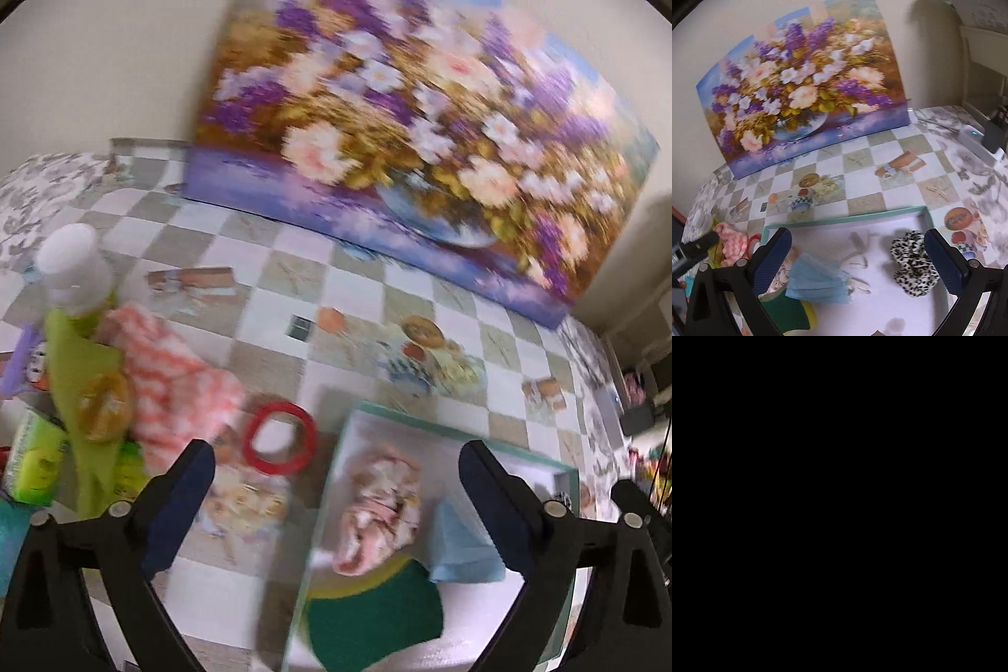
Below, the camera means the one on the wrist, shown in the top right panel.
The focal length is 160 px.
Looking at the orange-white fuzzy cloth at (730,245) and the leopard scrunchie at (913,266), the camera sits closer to the leopard scrunchie.
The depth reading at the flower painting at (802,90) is 35.0 cm.
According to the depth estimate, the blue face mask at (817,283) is 16.2 cm from the camera.
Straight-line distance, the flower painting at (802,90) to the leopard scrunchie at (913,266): 41.2 cm.
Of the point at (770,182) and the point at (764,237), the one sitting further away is the point at (770,182).
